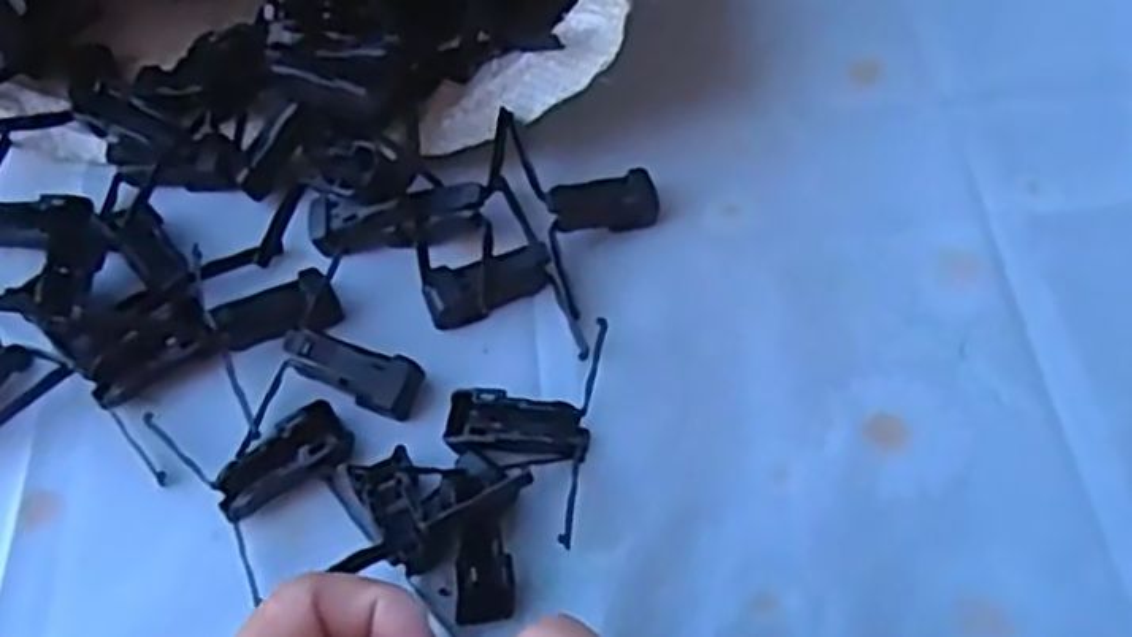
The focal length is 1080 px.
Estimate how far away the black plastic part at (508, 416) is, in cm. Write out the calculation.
Endpoints: (603, 317), (562, 545)
Actual size ≈ 8.0 cm
Apparent size = √((603 - 562)² + (545 - 317)²) = 232 px
Depth = focal length · actual size / apparent size = 1080 · 8.0 / 232 = 37.2 cm
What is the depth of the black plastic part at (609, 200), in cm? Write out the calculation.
Endpoints: (549, 212), (655, 188)
Actual size ≈ 4.1 cm
Apparent size = √((655 - 549)² + (212 - 188)²) = 109 px
Depth = focal length · actual size / apparent size = 1080 · 4.1 / 109 = 40.6 cm
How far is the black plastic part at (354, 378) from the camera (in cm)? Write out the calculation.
Endpoints: (283, 349), (418, 394)
Actual size ≈ 5.0 cm
Apparent size = √((418 - 283)² + (394 - 349)²) = 142 px
Depth = focal length · actual size / apparent size = 1080 · 5.0 / 142 = 38.0 cm
